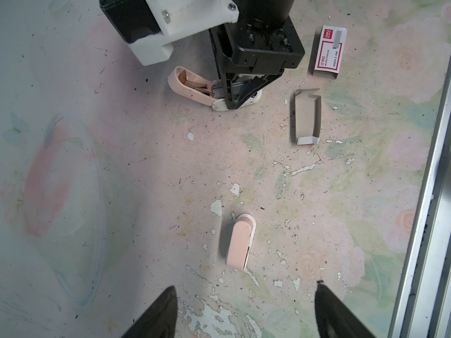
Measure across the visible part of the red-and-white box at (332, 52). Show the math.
Real size ≈ 3.0 cm
Edge pixels: (318, 49), (342, 54)
Apparent size = √((342 − 318)² + (54 − 49)²) = 25 px
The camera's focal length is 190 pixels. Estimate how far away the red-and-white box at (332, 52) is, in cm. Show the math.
Depth = focal length × real size ÷ apparent size = 190 × 3.0 ÷ 25 = 22.8 cm
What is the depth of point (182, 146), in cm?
26.9
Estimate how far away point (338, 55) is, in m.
0.23
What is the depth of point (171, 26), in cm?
12.5
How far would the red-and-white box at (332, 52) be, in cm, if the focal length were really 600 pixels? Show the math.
Depth = focal length × real size ÷ apparent size = 600 × 3.0 ÷ 25 = 72.0 cm
